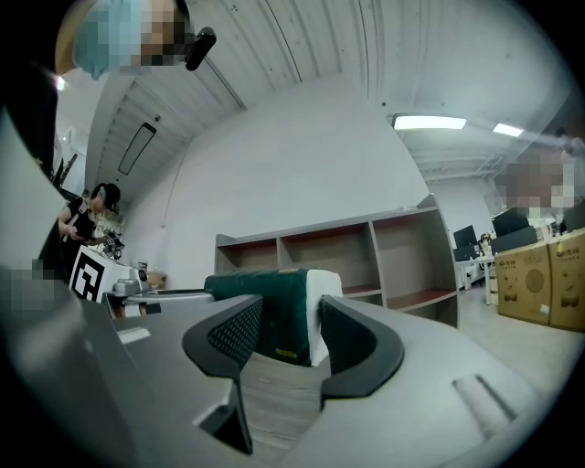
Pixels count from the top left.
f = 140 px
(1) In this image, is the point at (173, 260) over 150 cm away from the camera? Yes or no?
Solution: no
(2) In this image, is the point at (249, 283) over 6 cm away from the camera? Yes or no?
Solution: yes
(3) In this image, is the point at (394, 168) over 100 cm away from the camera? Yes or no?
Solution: no
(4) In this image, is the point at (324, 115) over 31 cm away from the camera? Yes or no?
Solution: yes
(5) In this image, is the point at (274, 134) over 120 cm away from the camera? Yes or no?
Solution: no
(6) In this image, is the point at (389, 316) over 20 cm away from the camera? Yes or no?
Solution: no
